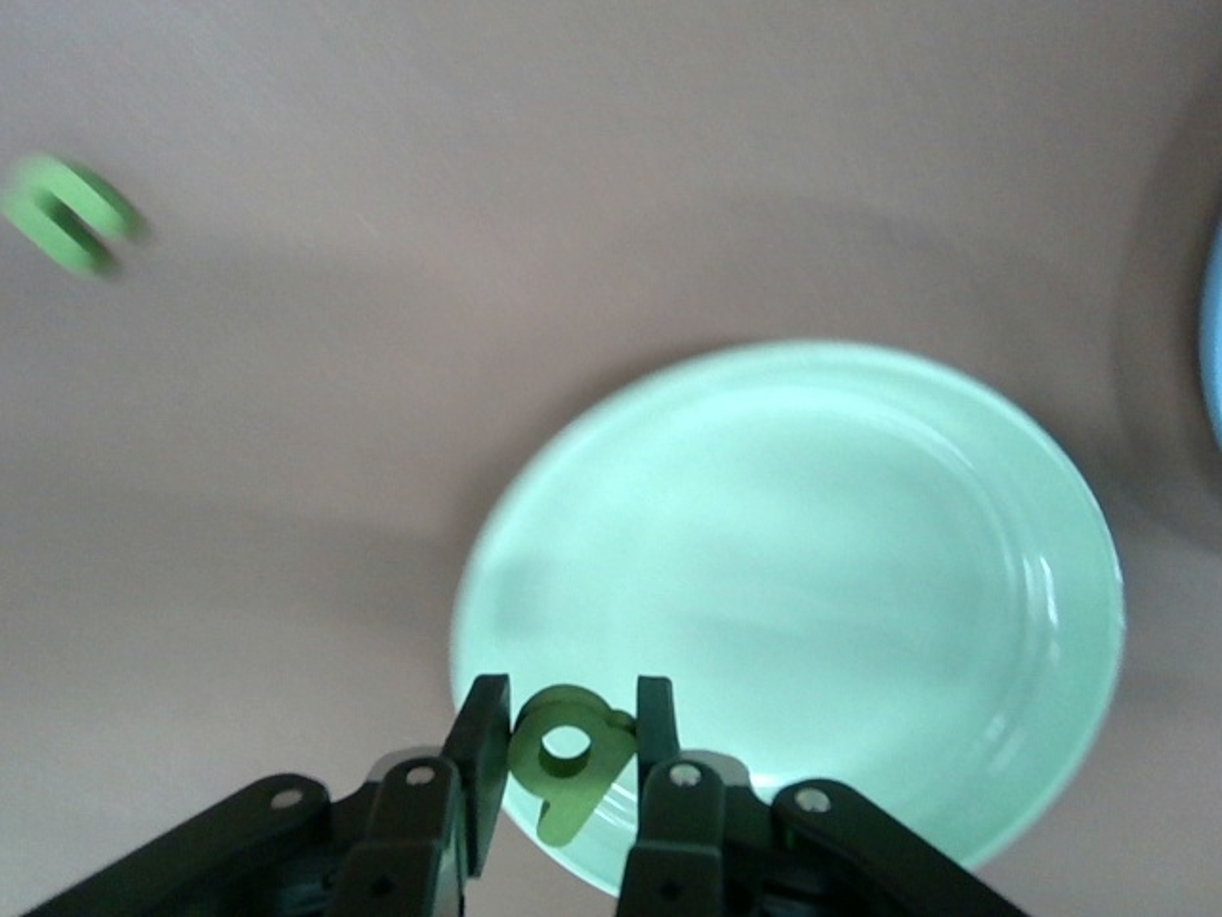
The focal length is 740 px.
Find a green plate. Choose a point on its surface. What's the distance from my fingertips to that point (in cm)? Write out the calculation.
Where the fingertips would meet: pixel (570, 746), depth ≈ 16.4 cm
Green plate: pixel (863, 568), depth ≈ 23.5 cm
Ahead = object depth - fingertip depth = 23.5 - 16.4 = 7.1 cm
Right of the fingertips ≈ 8.9 cm
Down from the fingertips ≈ -3.0 cm
Straight-line distance = √(ahead² + right² + down²) = √(7.1² + 8.9² + (-3.0)²) = 11.8 cm
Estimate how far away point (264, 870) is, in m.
0.10
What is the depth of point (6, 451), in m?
0.22
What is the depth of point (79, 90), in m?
0.19
